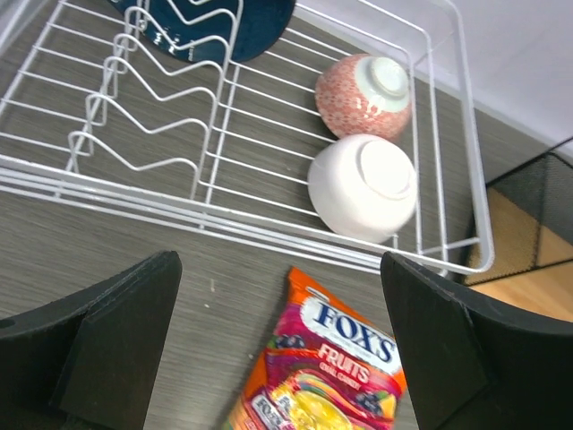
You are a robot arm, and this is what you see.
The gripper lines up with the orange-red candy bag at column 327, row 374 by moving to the right.
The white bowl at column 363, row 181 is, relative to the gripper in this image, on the right.
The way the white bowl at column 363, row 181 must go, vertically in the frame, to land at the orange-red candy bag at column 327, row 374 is down.
